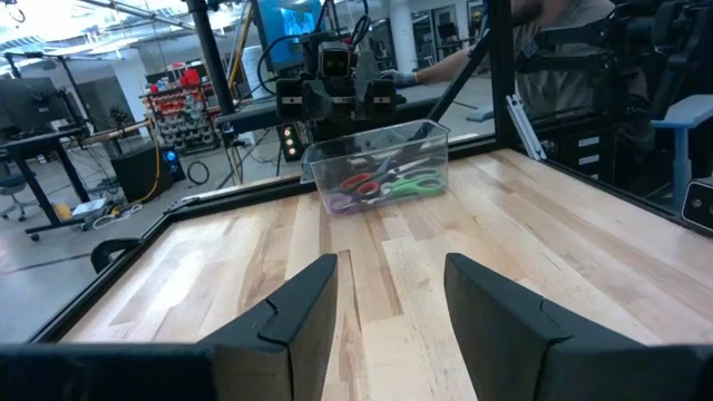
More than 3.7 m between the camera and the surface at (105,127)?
yes
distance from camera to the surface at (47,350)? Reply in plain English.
The surface at (47,350) is at a depth of 0.03 m.
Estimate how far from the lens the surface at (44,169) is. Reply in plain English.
The z-distance from the camera to the surface at (44,169) is 4.30 m.
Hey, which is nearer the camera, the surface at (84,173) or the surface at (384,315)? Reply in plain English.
In this photo, of the surface at (84,173) and the surface at (384,315), the one closer to the camera is the surface at (384,315).
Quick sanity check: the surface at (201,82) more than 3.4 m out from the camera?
yes
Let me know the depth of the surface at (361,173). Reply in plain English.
The depth of the surface at (361,173) is 0.58 m.
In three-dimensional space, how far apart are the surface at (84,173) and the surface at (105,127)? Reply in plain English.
The surface at (84,173) and the surface at (105,127) are 0.66 m apart.
